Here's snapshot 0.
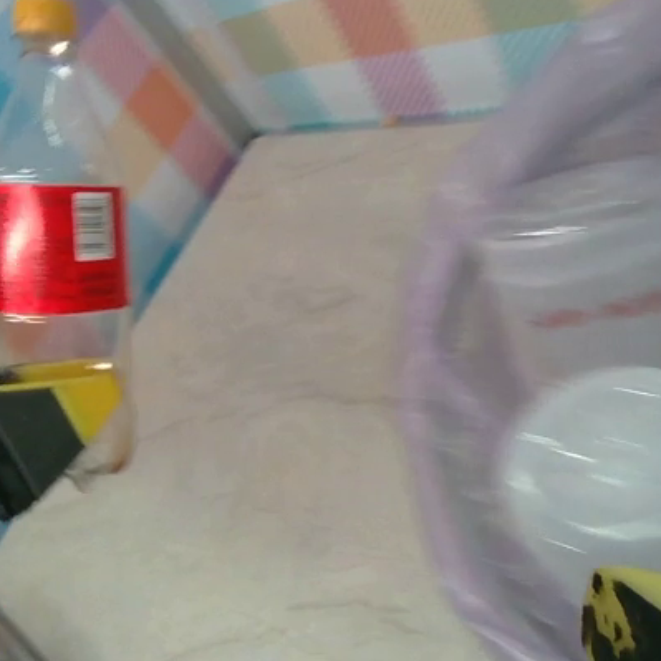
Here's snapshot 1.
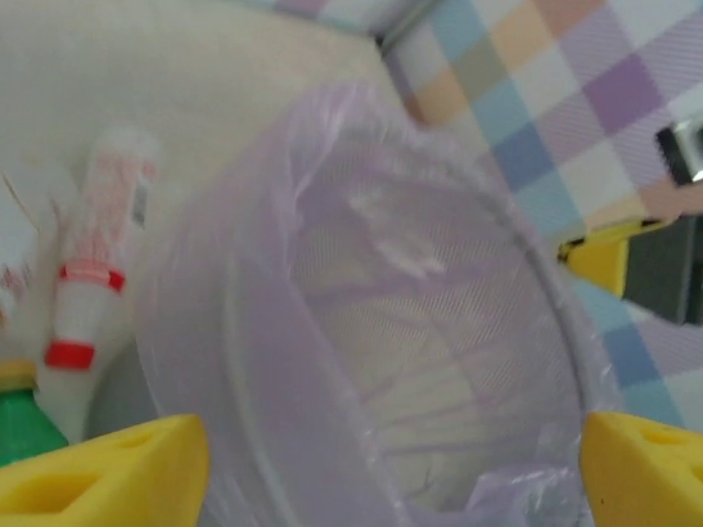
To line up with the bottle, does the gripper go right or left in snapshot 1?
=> left
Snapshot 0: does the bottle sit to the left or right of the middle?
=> left
